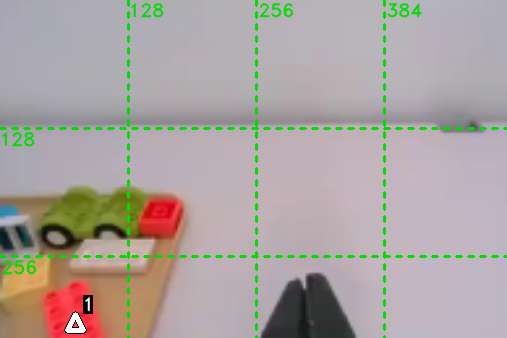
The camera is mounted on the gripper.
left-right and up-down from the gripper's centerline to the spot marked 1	17.1 centimeters to the left, then 15.6 centimeters down
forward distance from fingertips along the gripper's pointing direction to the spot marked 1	12.6 centimeters
